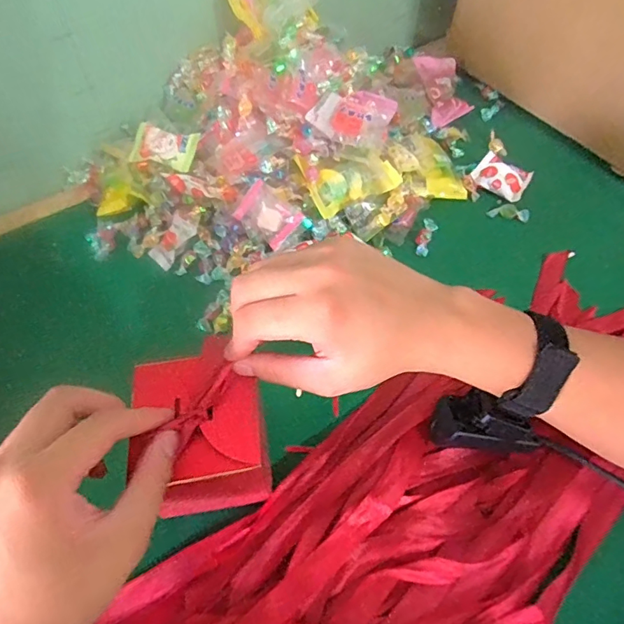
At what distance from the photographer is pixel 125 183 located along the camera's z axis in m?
0.495

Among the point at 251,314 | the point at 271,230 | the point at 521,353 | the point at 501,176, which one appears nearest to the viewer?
the point at 251,314

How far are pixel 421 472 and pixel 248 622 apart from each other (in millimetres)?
144

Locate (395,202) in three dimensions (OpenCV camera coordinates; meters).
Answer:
(0.082, -0.106, 0.472)

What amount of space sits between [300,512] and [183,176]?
0.319 meters

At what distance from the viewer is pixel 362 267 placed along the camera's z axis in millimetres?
280

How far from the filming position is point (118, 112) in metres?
0.515

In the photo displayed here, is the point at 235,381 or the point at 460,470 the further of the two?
the point at 460,470

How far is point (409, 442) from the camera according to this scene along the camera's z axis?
13.30 inches

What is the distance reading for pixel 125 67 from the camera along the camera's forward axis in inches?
19.45

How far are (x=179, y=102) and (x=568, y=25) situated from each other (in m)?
0.420

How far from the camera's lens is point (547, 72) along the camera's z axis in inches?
22.14

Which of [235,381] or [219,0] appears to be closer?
[235,381]

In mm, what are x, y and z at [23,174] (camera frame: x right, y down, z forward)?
(-308, -146, 516)

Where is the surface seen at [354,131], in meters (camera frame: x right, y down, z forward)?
(0.040, -0.168, 0.450)

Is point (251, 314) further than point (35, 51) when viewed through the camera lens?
No

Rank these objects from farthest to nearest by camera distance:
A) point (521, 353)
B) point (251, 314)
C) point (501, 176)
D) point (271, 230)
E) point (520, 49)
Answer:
point (520, 49) → point (501, 176) → point (271, 230) → point (521, 353) → point (251, 314)

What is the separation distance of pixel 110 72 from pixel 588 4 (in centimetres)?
48.6

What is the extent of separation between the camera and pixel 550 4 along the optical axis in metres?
0.519

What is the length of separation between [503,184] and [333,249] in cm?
31.3

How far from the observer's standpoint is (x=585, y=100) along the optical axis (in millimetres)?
541

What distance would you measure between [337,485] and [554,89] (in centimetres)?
52.0

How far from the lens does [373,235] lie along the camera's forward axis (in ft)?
1.553
